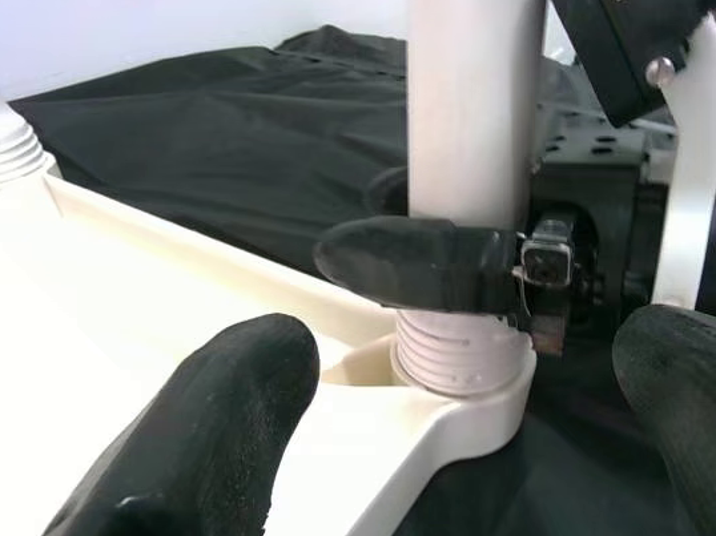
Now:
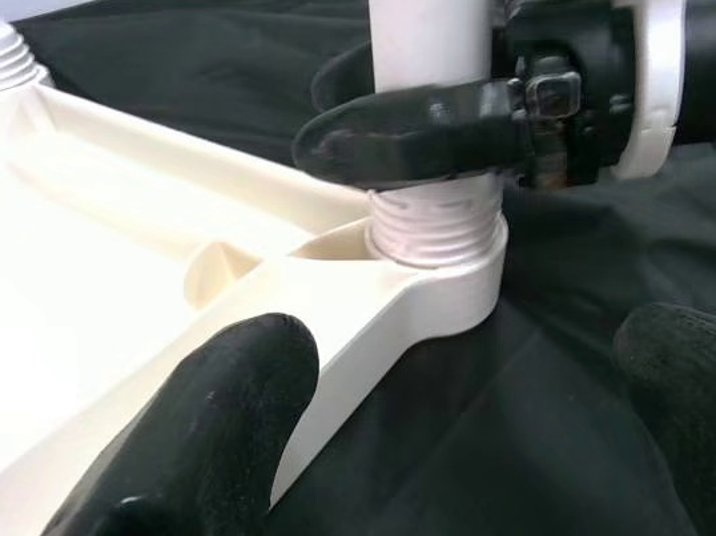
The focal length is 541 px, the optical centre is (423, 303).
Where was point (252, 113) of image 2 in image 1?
[254, 197]
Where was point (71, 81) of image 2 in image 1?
[72, 165]
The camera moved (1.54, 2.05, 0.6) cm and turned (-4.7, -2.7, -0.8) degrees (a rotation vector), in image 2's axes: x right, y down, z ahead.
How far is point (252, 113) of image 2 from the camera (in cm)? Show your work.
In image 1: (254, 197)
Lens distortion: small
Without the rotation = (254, 197) rotated by (4.7, 2.7, 0.8) degrees = (280, 150)
Disparity in y = 150 - 113 = 37 px
Pixels from centre = 150 - 303 = -153 px
Depth = (focal length × move down - pixels from centre × move ahead) / disparity = (541 × 2.05 - (-153) × 0.6) / 37 = (1109.05 - (-91.8)) / 37 = 1200.85 / 37 = 32.5 cm
